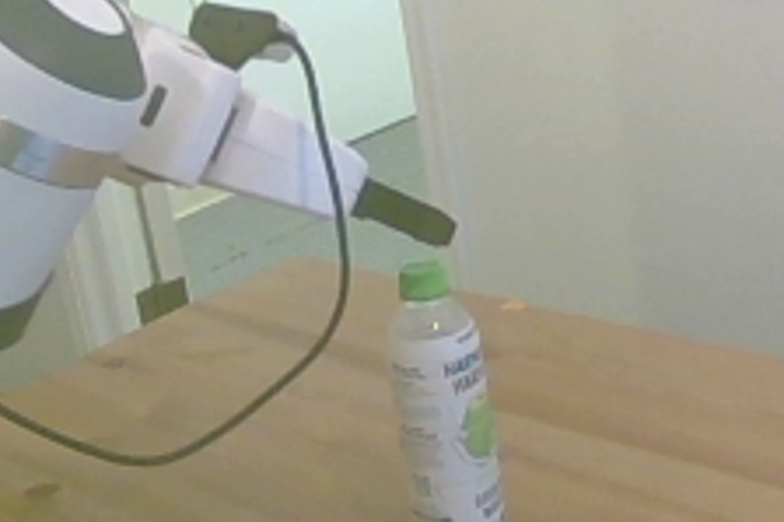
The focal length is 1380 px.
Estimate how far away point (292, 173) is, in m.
0.69
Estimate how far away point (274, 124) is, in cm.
68.7
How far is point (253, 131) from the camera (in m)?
0.69
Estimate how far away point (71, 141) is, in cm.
59.3
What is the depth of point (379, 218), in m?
0.77
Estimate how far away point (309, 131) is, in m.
0.69
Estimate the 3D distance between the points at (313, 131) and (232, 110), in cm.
4.2
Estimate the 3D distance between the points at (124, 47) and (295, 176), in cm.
11.8
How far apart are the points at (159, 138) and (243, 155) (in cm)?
4.2
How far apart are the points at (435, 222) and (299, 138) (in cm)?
13.6
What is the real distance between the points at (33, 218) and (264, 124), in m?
0.13
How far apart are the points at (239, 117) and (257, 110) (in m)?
0.01
